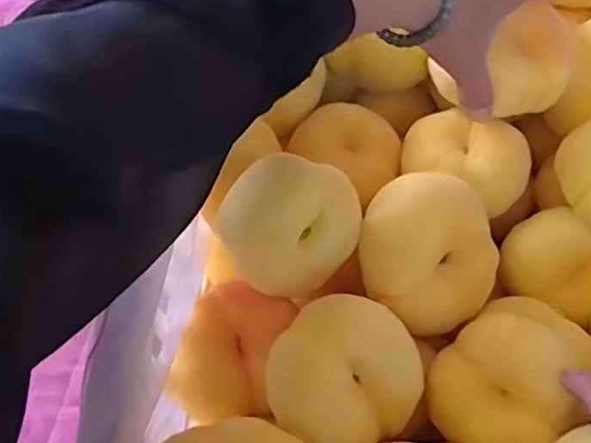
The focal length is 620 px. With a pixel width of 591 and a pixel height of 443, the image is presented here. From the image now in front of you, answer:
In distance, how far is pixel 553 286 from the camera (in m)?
0.379

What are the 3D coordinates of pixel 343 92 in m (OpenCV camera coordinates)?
(0.037, -0.099, 0.474)

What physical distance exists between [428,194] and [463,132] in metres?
0.088

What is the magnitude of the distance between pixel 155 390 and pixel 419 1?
22.7cm

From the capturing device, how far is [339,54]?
0.424 m

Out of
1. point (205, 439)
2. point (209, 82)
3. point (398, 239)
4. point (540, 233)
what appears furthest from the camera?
point (540, 233)

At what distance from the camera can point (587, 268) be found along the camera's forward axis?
1.239 ft

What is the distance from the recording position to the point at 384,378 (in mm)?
306

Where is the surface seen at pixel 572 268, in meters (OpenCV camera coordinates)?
(0.170, 0.029, 0.379)

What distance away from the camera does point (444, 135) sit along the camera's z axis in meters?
0.405

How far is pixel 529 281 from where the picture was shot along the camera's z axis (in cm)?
38.5

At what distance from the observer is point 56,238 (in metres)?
0.222

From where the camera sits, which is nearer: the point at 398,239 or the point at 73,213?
the point at 73,213

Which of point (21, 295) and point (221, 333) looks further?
point (221, 333)

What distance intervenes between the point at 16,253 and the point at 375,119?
26.9 cm

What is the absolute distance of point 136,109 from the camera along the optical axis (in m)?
0.225

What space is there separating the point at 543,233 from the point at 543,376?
117mm

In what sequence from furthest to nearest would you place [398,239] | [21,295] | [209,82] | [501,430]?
[398,239]
[501,430]
[209,82]
[21,295]

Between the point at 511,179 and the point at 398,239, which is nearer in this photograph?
the point at 398,239

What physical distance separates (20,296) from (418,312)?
0.672ft

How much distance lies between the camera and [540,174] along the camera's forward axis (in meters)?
0.440

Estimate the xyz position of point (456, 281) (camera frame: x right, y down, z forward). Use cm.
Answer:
(9.1, 3.4, 34.8)

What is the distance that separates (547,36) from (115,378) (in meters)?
0.319
